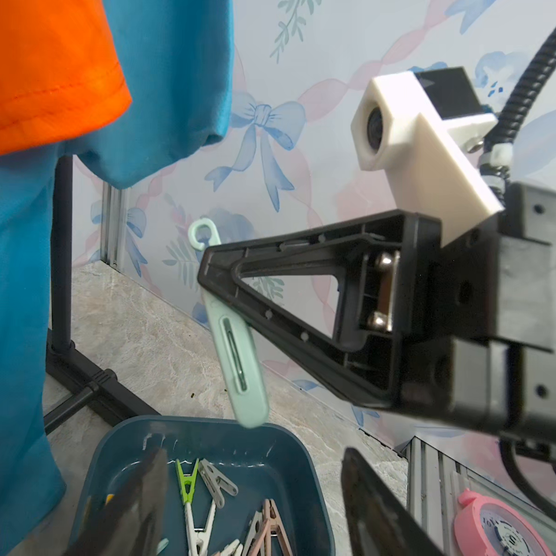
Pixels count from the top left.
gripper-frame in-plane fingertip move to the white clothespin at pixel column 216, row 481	Left 1.9 inches, down 11.5 inches
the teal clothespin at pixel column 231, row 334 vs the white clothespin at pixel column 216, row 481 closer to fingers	The teal clothespin
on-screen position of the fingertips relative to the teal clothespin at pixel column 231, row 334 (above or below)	Below
